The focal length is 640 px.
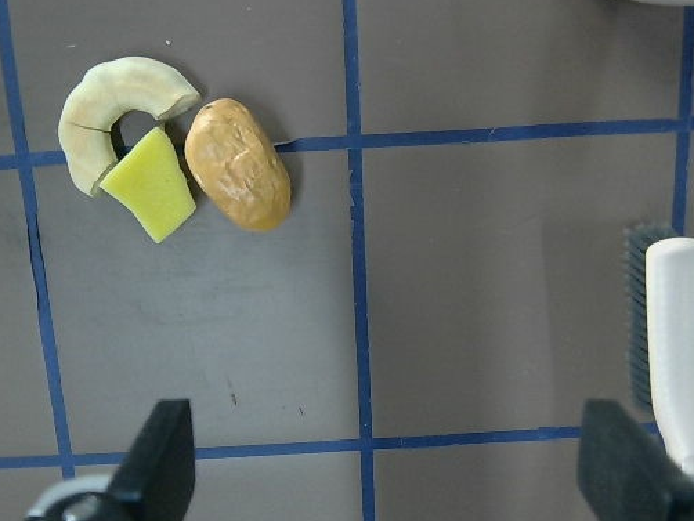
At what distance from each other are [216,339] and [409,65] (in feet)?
0.800

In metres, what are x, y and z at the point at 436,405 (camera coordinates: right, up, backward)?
(0.068, -0.110, -0.486)

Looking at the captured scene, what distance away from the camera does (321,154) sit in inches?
18.20

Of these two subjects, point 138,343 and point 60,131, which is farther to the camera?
point 138,343

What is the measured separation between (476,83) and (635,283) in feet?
0.621

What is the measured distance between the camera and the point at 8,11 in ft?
1.444

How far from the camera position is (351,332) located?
1.569 ft

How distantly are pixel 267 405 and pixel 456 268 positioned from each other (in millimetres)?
176

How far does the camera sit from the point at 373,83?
0.456 m

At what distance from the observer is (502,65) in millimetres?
459

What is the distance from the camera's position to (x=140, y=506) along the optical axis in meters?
0.104

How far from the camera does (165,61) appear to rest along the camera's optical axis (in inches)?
17.67

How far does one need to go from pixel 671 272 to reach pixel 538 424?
150 millimetres

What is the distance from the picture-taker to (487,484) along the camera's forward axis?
1.620ft

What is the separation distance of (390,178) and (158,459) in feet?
1.214

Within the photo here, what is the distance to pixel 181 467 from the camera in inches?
5.05

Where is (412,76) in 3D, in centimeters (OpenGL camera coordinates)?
(4.7, 13.1, -45.7)

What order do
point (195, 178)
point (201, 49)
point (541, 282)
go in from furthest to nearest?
point (541, 282) > point (201, 49) > point (195, 178)

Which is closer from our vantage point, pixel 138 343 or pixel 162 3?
pixel 162 3

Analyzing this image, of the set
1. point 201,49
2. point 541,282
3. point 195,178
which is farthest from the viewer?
point 541,282

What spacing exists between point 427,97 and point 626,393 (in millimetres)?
270

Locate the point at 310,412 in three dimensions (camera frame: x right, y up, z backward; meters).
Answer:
(-0.028, -0.116, -0.484)

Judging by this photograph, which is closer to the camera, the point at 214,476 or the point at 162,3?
the point at 162,3
